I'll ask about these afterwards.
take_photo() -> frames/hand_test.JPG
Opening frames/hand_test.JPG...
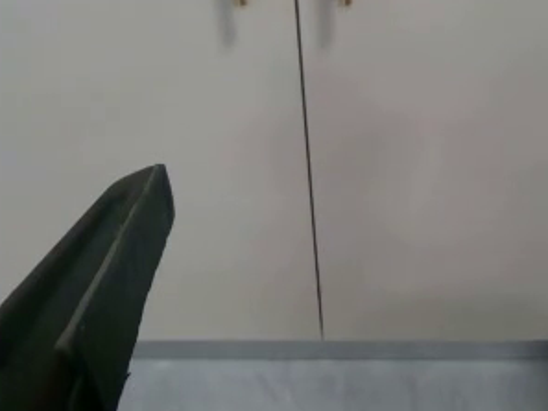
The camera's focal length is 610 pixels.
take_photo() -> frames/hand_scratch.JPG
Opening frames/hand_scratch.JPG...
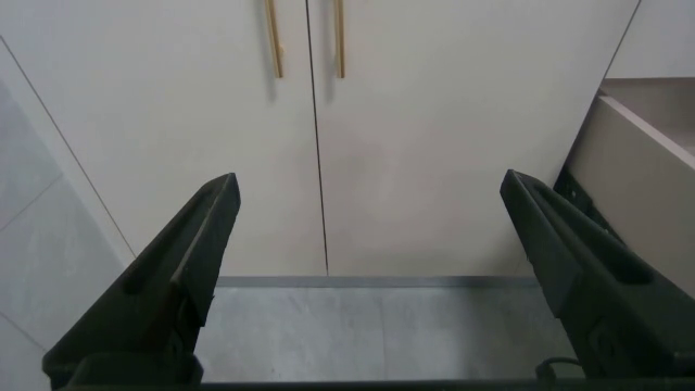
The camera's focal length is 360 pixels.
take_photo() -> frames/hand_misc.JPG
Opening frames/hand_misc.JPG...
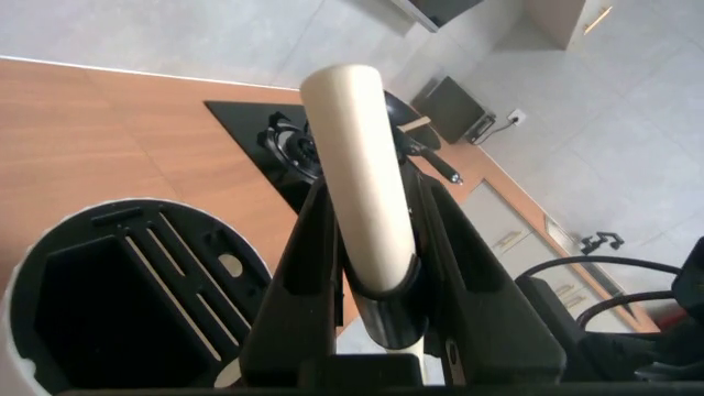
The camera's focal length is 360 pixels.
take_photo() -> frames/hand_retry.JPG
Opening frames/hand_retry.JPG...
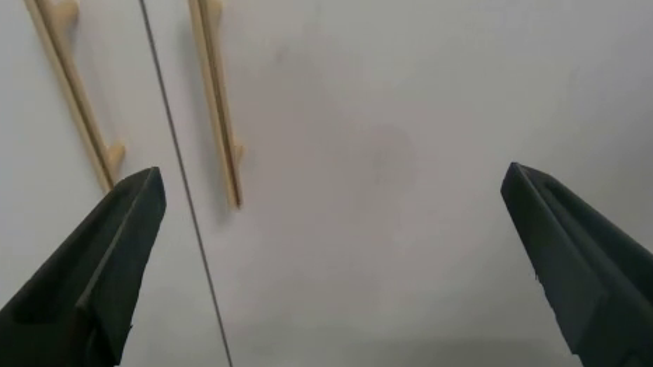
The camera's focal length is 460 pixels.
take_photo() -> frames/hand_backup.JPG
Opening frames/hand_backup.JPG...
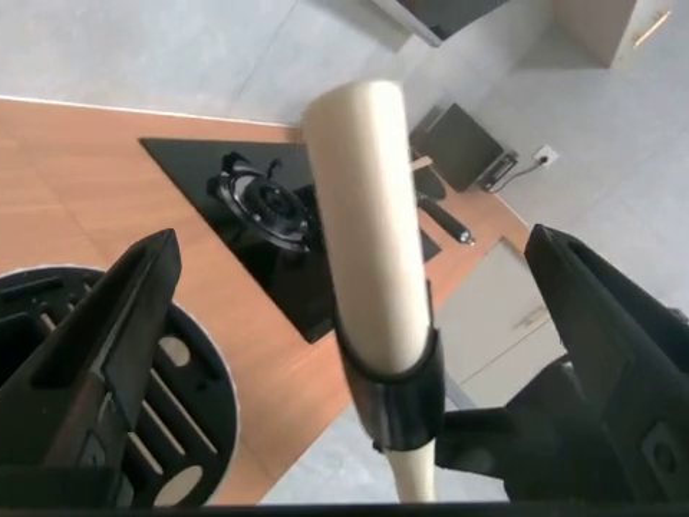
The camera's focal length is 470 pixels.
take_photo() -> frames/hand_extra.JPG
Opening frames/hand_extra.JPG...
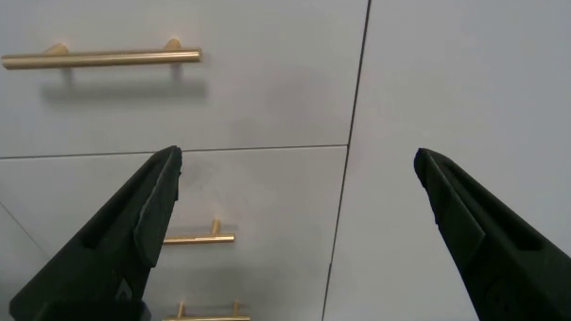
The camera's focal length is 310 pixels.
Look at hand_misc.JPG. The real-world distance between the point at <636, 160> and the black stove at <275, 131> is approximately 1.77 m.
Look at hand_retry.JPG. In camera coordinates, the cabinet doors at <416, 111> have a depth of 0.28 m.
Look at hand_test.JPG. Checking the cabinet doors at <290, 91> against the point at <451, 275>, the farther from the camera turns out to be the point at <451, 275>.
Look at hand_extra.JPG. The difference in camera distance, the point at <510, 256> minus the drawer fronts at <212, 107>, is -0.23 m.
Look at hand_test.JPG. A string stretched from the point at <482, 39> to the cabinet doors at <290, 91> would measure 0.18 m.
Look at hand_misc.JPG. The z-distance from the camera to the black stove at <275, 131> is 0.78 m.
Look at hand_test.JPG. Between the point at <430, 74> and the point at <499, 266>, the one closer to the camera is the point at <430, 74>.
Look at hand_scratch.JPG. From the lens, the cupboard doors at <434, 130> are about 0.55 m away.
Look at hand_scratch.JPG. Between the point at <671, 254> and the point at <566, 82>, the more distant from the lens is the point at <566, 82>.
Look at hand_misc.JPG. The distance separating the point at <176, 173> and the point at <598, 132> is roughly 1.90 m.
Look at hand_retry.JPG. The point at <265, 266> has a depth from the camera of 0.36 m.
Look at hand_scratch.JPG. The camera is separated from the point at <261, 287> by 0.91 m.
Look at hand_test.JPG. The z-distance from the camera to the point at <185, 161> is 0.62 m.
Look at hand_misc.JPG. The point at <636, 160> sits 1.68 m from the camera.
